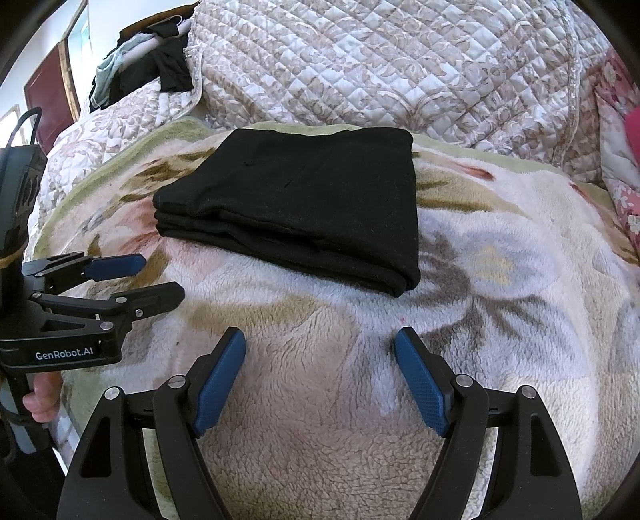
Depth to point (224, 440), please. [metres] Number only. 0.081
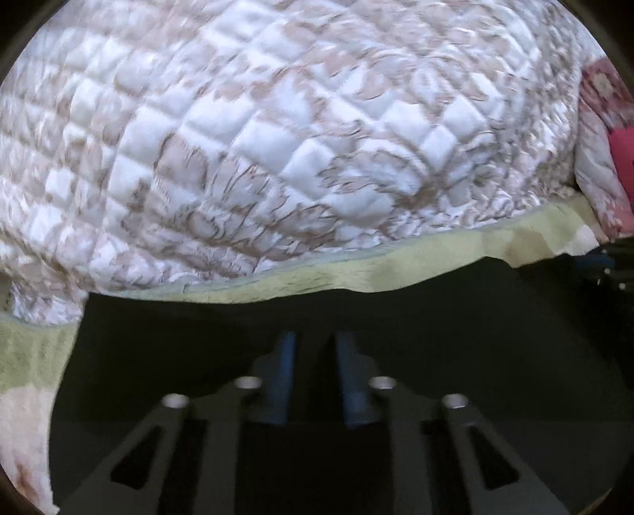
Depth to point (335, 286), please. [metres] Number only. 0.141
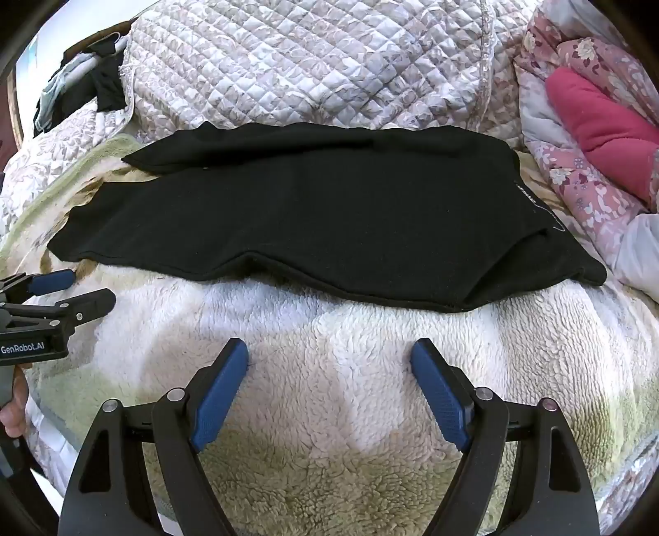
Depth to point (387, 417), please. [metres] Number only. 0.090
